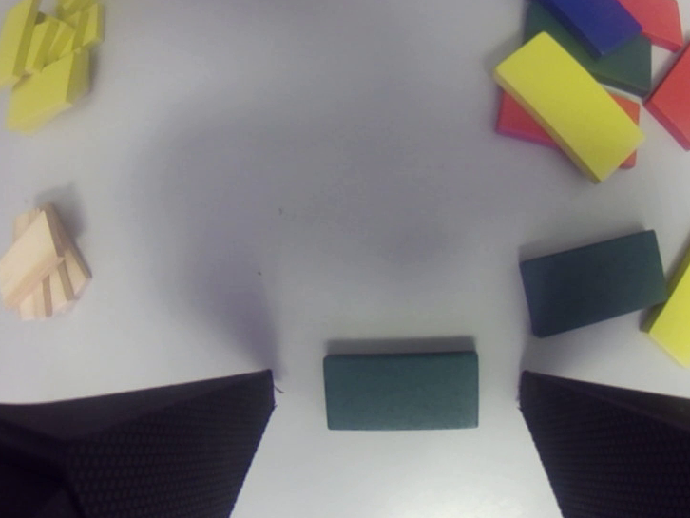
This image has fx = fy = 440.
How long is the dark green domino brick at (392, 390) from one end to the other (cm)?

Around 4.1 cm.

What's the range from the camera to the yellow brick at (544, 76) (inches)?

Around 4.2 in.

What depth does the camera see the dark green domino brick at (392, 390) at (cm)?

Around 11.4 cm.

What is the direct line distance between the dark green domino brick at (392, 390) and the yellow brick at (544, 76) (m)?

Around 0.094 m.

